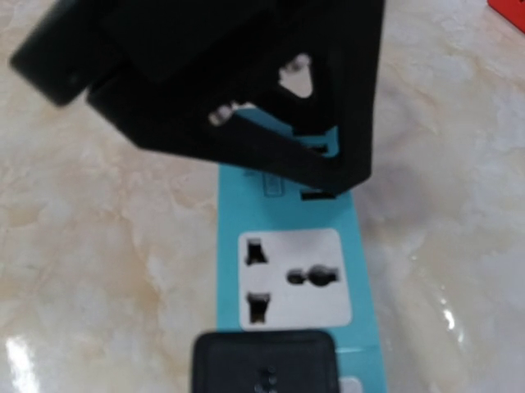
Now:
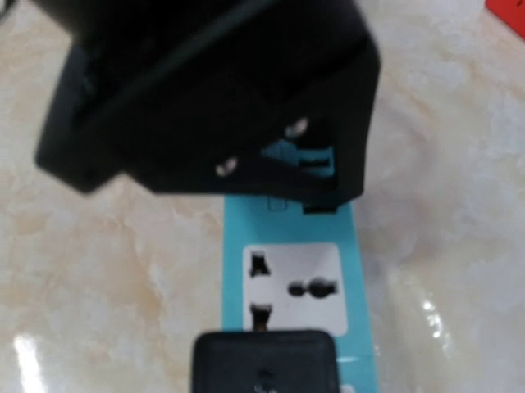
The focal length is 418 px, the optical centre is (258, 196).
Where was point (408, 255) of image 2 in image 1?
[417, 246]
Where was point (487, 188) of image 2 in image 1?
[496, 180]
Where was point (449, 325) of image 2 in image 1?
[462, 318]
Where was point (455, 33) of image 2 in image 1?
[458, 29]
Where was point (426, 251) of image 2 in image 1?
[436, 243]
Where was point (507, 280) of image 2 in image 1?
[520, 272]
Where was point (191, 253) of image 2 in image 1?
[192, 244]
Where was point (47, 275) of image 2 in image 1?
[40, 267]
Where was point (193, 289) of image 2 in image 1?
[193, 281]
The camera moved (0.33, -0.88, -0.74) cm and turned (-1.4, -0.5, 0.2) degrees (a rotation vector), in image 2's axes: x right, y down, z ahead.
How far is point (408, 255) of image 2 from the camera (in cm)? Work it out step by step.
Same point in image 1: (417, 246)
Lens distortion: too large to triangulate
Depth by eye ≈ 17.6 cm
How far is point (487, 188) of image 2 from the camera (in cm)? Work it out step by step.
Same point in image 1: (496, 180)
Lens distortion: too large to triangulate
Depth by eye ≈ 19.4 cm
